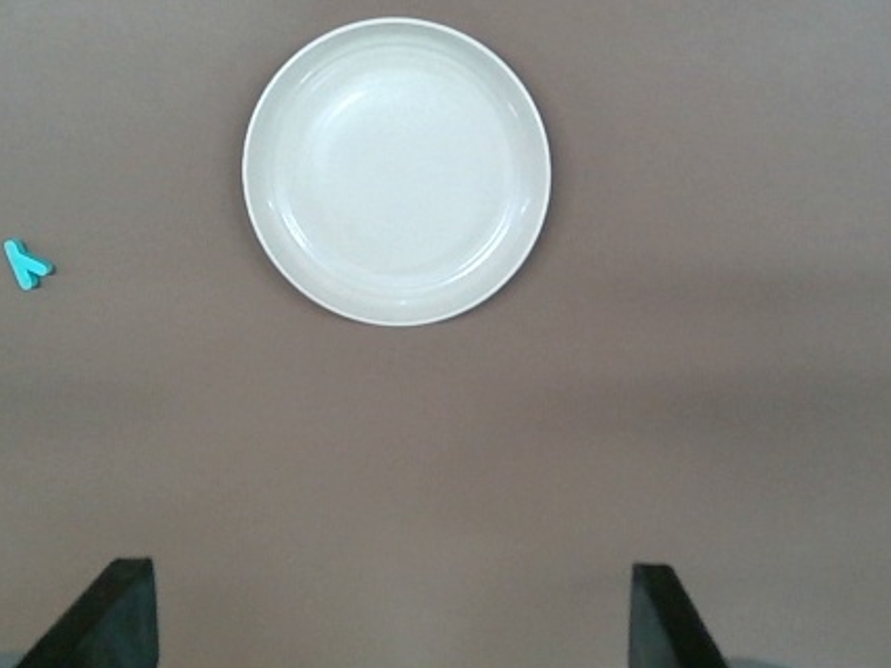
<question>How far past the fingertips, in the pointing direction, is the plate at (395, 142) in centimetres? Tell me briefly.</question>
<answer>38.8cm forward.</answer>
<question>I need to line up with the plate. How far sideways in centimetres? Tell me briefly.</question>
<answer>For the plate: 2.4cm to the left.</answer>
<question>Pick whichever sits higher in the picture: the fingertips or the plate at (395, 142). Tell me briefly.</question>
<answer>In the picture, the plate at (395, 142) appears higher than the fingertips.</answer>
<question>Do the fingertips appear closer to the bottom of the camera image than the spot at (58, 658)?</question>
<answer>No.</answer>
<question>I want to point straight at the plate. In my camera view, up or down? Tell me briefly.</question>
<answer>Move the hand up.</answer>
